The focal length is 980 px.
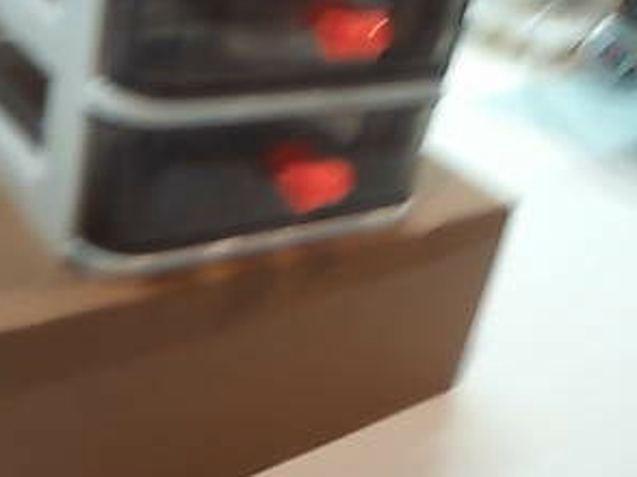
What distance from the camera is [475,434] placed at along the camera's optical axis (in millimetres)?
415

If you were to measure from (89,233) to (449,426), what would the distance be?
193mm

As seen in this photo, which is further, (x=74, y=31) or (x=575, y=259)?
(x=575, y=259)

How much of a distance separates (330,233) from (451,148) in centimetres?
36.8

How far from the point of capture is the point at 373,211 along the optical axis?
0.36 metres

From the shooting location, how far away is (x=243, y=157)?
1.007ft

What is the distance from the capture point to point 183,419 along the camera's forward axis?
0.33 meters

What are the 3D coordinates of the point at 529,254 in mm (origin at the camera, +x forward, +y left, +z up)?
(571, -124, -10)

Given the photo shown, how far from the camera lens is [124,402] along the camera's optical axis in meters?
0.31

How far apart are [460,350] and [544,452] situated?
0.06 m

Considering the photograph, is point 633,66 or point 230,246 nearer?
point 230,246

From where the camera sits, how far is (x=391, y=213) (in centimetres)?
36.3

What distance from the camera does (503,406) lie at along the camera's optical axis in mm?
437

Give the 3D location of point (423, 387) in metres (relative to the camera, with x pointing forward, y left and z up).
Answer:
(0.424, -0.045, -0.064)

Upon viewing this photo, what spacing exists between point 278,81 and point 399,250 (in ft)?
0.31

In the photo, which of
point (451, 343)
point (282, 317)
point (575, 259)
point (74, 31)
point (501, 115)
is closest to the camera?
point (74, 31)

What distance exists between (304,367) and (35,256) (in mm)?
110

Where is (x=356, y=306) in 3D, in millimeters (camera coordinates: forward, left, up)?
(364, -14, -25)

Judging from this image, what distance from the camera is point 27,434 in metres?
0.29

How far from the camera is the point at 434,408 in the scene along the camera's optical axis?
427mm

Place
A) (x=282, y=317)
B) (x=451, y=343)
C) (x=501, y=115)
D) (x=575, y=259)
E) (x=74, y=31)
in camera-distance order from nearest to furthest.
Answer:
(x=74, y=31) < (x=282, y=317) < (x=451, y=343) < (x=575, y=259) < (x=501, y=115)

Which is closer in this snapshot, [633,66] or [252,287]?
[252,287]

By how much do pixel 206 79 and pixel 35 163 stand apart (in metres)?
0.07
